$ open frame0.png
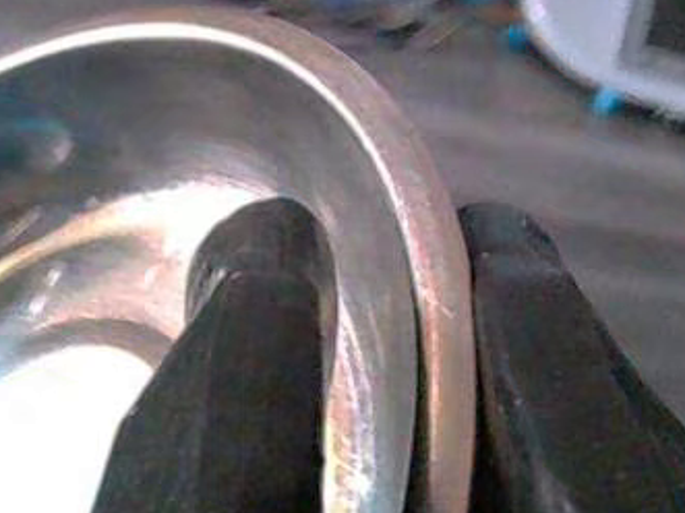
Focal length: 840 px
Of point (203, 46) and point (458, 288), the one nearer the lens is point (458, 288).
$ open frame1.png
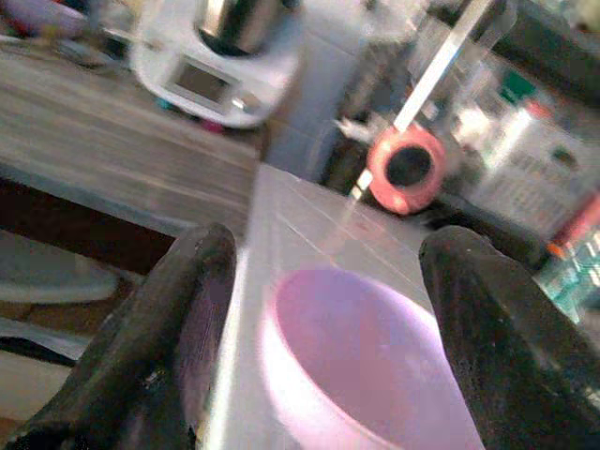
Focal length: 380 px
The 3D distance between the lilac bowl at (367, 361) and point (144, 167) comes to 329 millimeters.
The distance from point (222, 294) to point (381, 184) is 612 millimeters.
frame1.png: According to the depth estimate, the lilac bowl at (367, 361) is 231 millimeters from the camera.
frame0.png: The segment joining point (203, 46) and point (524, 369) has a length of 87 millimeters.
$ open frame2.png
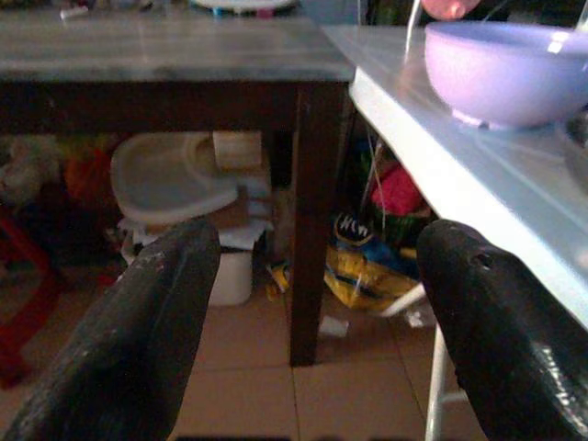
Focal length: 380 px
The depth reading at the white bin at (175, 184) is 972 millimeters.
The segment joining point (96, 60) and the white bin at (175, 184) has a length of 547 millimeters.
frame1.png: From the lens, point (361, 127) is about 792 millimeters away.
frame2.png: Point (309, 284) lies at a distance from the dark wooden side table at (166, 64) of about 459 millimeters.
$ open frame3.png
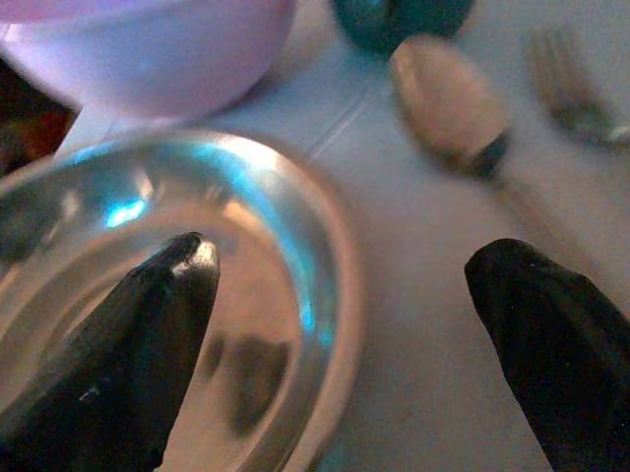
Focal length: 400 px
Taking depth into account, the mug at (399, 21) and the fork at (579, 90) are 76 millimeters apart.
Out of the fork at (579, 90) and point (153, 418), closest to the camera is point (153, 418).
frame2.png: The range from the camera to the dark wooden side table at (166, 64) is 434 millimeters.
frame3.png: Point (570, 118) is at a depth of 145 millimeters.
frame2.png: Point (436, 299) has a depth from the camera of 91 millimeters.
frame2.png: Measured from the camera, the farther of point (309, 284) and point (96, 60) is point (309, 284).
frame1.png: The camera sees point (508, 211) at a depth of 727 millimeters.
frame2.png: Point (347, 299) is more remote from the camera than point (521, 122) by 630 millimeters.
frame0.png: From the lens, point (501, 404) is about 68 millimeters away.
